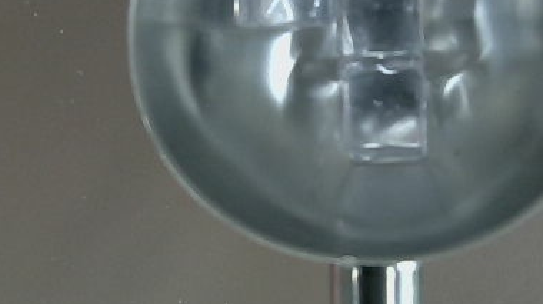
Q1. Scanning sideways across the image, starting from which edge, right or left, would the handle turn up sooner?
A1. Right

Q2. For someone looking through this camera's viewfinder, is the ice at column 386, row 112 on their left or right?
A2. Right

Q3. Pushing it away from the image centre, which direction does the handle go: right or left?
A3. Right

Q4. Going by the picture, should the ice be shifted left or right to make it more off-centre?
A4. Right

